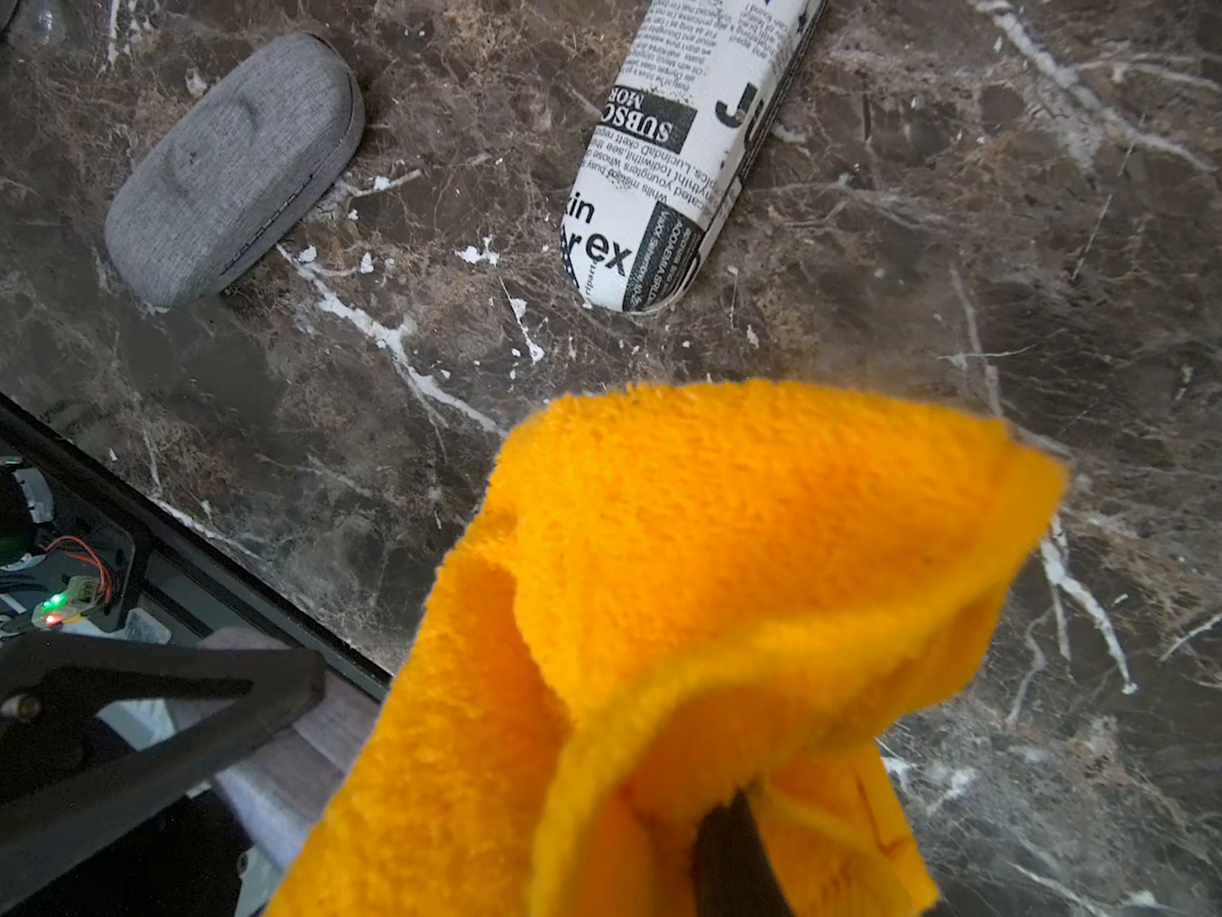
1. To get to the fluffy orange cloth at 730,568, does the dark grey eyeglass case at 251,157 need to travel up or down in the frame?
down
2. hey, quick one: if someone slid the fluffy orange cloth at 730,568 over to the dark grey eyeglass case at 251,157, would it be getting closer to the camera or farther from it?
farther
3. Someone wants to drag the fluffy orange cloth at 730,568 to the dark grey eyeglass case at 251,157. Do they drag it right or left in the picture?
left
